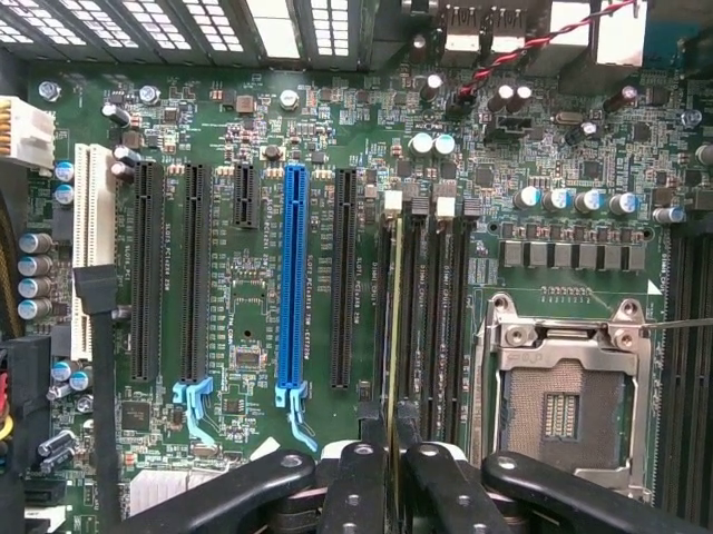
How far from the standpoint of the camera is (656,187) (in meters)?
0.186

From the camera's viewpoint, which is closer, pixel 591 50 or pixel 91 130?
pixel 591 50

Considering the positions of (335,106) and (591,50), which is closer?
(591,50)

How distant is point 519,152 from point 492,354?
0.285ft

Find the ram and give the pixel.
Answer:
(392, 335)

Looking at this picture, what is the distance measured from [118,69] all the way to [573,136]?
0.193m

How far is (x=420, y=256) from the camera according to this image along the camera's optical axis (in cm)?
18.6

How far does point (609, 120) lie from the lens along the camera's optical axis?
0.186m

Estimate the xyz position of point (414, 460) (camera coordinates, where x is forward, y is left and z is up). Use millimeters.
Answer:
(106, -14, -45)

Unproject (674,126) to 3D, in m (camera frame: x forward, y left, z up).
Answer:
(0.187, -0.138, 0.063)

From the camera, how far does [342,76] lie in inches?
7.27

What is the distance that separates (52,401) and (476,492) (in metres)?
0.185

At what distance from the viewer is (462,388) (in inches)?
7.38

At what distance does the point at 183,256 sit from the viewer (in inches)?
7.10

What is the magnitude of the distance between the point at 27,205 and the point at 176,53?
9.0cm

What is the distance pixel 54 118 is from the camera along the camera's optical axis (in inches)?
7.21

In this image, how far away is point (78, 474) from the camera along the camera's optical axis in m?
0.189

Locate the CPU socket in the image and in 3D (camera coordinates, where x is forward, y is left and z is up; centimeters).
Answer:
(563,402), at (18.7, -8.9, -5.6)
